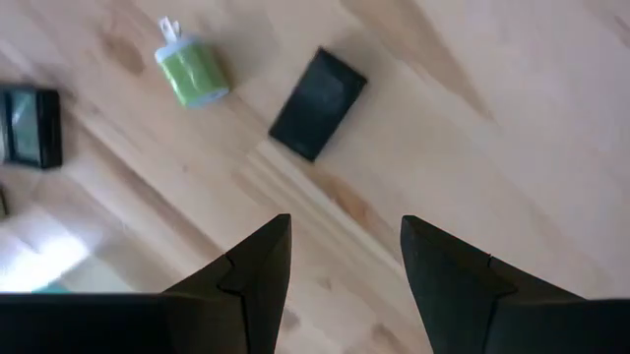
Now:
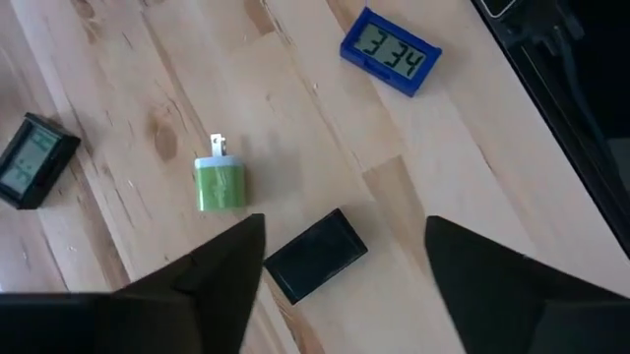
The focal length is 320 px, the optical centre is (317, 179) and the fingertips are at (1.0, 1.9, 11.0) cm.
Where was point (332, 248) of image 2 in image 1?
[329, 92]
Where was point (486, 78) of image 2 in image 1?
out of view
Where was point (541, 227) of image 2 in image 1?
out of view
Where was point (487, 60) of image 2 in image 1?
out of view
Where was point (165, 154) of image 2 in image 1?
[136, 68]
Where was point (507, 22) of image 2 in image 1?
out of view
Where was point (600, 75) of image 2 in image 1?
out of view
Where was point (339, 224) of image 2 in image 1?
[326, 66]
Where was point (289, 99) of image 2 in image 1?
out of view
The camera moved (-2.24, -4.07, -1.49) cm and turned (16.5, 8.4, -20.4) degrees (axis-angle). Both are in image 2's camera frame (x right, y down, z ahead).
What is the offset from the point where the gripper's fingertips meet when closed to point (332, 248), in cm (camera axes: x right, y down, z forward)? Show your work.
In image 1: (329, 92)
Lens distortion: small
With the camera's turn undone = (329, 92) rotated by (-16.5, -8.4, 20.4) degrees = (296, 186)
Shift in y = 186 - 248 = -62 px
Pixels from centre = 186 - 179 = 7 px
Depth = (focal length · move down - pixels from centre · move ahead) / shift = (320 · (-4.07) - 7 · (-1.49)) / (-62) = (-1302.4 - (-10.43)) / (-62) = -1291.97 / (-62) = 20.8 cm
Right of the camera = (x - centre x) · depth / focal length = (332 - 317) · 20.8 / 320 = 1.0 cm
Down from the camera = (y - centre y) · depth / focal length = (248 - 179) · 20.8 / 320 = 4.5 cm
From the fingertips = (right, down, depth) - fingertips = (1.0, 4.5, 20.8) - (1.0, 1.9, 11.0) = (0.0, 2.6, 9.8) cm
Would the fingertips close on that exact spot? no
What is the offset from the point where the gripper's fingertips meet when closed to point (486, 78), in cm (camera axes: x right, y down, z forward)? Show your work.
In image 1: out of view, so can't triangulate
Estimated depth ≈ 23.0 cm
Right of the camera ≈ 12.3 cm
Down from the camera ≈ -7.4 cm
From the fingertips = (right, down, depth) - fingertips = (12.3, -7.4, 23.0) - (1.0, 1.9, 11.0) = (11.3, -9.3, 12.0) cm
Would the fingertips close on that exact spot? no
